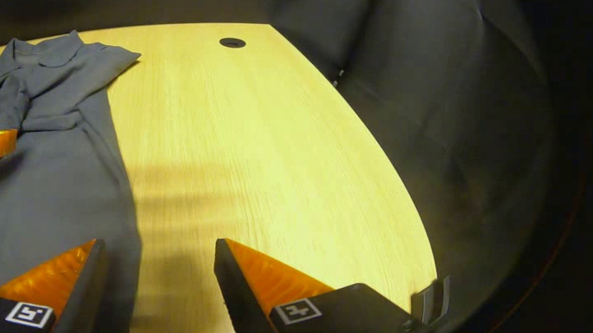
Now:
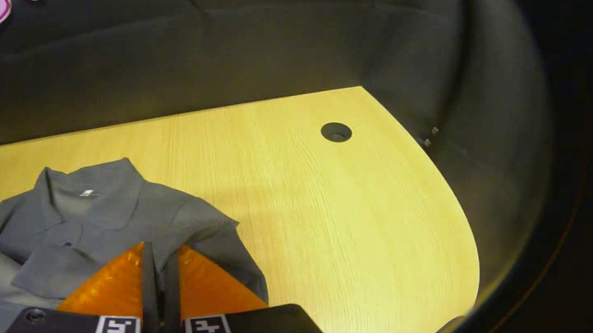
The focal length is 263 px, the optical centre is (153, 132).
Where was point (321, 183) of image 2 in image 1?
[205, 65]
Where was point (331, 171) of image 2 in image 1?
[216, 60]
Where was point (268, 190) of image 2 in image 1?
[161, 66]
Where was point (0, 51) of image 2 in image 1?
out of view
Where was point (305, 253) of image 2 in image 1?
[182, 99]
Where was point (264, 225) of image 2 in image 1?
[151, 83]
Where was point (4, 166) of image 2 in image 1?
out of view
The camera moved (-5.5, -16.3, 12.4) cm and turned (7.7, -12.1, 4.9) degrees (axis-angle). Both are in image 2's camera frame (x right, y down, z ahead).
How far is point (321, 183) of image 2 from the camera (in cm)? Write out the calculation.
Same point in image 1: (205, 65)
Lens distortion: too large to triangulate
Estimated depth: about 29.9 cm
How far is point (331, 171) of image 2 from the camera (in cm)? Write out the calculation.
Same point in image 1: (216, 60)
Lens distortion: too large to triangulate
Estimated depth: about 30.8 cm
